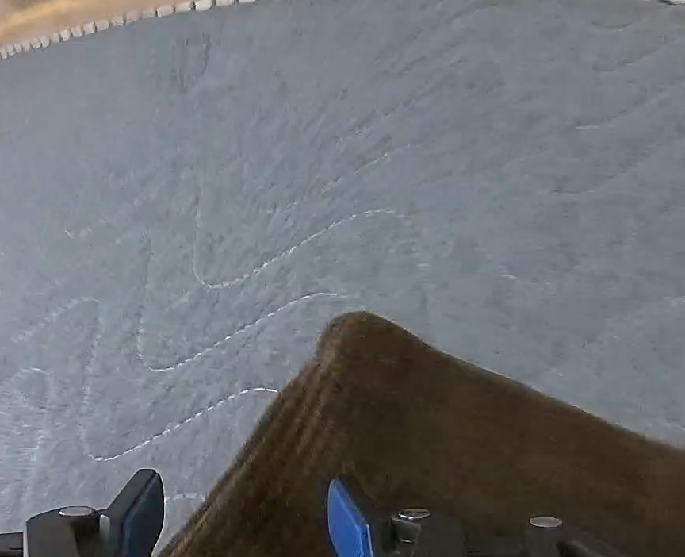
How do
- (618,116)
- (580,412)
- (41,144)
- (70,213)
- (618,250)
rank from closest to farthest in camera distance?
(580,412) < (618,250) < (618,116) < (70,213) < (41,144)

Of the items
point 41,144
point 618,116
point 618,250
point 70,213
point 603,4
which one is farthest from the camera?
point 41,144

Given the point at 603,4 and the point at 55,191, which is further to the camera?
the point at 55,191

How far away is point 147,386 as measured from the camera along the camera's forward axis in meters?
0.249

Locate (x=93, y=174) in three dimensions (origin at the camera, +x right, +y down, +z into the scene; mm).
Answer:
(-181, -81, 411)

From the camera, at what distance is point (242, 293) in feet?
0.860

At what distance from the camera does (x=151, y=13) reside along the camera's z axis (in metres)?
0.628

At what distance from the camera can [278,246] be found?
274 millimetres

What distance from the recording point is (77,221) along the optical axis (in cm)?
37.4

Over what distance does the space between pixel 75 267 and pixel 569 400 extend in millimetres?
288

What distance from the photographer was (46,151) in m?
0.487

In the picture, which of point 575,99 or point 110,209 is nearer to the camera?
point 575,99

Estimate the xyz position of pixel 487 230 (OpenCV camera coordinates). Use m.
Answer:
(0.059, -0.020, 0.236)

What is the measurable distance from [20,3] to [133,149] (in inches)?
43.36

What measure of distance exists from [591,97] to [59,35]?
76.8 centimetres

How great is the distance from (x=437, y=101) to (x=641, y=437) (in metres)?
0.202

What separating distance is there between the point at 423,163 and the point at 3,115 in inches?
23.70

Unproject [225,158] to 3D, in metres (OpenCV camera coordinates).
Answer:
(-0.067, -0.072, 0.343)

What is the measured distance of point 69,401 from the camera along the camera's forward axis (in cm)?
26.4

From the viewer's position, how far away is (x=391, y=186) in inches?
10.70

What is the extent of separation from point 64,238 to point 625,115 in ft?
1.120

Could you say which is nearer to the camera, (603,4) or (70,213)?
(603,4)

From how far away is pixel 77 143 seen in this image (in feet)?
1.524
